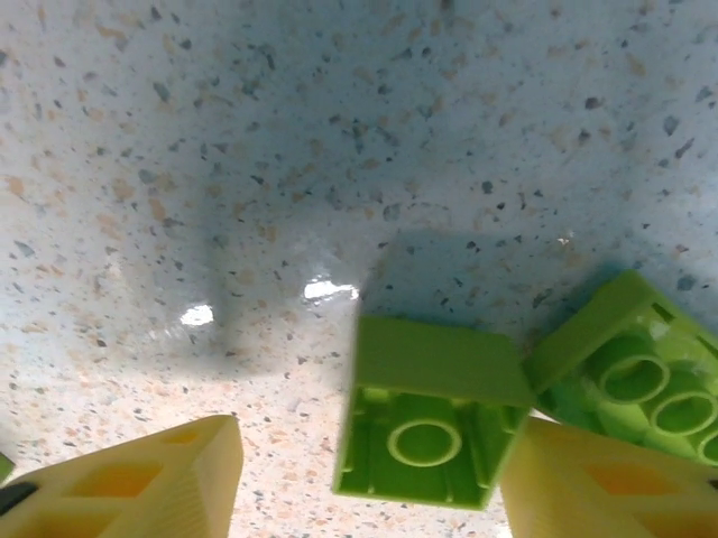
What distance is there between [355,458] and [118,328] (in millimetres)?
60

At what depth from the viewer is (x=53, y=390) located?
10.9 cm

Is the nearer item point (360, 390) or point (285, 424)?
point (360, 390)

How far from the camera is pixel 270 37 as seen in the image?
69mm

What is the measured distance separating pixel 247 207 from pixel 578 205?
6.2 centimetres

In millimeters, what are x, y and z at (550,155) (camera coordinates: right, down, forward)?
(33, -21, 77)

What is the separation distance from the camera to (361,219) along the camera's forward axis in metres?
0.084

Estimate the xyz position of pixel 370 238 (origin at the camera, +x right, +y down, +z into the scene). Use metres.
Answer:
(0.002, -0.007, 0.085)

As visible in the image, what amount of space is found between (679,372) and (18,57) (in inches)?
5.29

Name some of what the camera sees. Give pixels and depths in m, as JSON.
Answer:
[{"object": "lime brick", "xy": [432, 420], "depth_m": 0.084}, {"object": "speckled table", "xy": [337, 135], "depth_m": 0.076}]

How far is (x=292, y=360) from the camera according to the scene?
10.1cm

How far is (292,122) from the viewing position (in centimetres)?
7.5

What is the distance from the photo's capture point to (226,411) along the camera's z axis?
0.363 ft

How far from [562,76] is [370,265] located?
47 mm

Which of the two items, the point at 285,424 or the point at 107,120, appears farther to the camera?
the point at 285,424

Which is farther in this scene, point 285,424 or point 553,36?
point 285,424

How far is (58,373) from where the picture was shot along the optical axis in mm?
106

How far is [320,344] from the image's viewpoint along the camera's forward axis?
0.325 feet
